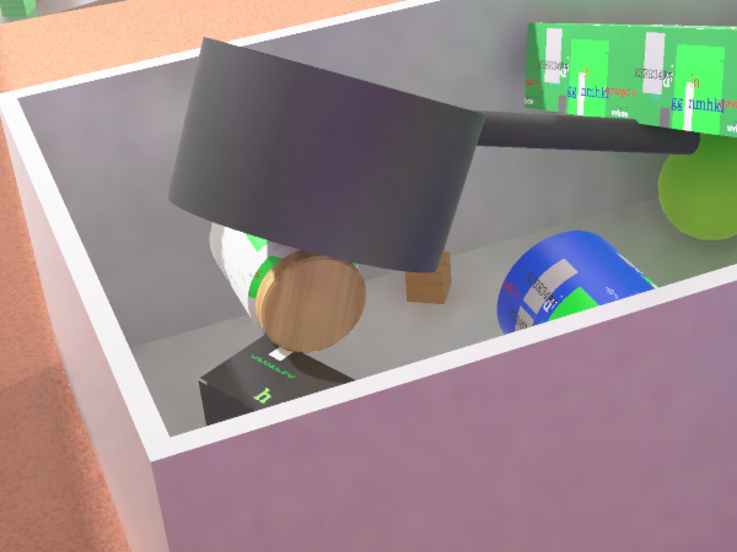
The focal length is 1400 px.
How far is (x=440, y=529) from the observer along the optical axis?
695 millimetres

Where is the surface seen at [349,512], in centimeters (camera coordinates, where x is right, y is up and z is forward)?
(-0.9, -11.2, 66.5)

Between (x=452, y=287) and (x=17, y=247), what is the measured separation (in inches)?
14.73

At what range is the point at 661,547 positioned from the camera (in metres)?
0.769

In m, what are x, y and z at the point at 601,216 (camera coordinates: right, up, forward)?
(0.190, 0.049, 1.148)

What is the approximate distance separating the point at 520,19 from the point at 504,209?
0.159 m

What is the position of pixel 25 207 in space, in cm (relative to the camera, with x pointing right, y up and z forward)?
(-23.0, 4.6, 94.2)

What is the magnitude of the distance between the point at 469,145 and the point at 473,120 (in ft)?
0.051

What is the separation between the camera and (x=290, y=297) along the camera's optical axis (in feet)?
2.876

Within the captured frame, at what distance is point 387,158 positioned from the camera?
2.457ft

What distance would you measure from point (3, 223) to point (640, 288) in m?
0.641

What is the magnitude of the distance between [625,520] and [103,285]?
1.430ft

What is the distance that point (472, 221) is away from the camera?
1.106 meters

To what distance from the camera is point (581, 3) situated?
1.041 metres

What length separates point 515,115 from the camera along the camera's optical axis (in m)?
0.863

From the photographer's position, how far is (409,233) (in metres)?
0.771

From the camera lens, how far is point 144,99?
94.6cm

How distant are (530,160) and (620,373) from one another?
43.2cm
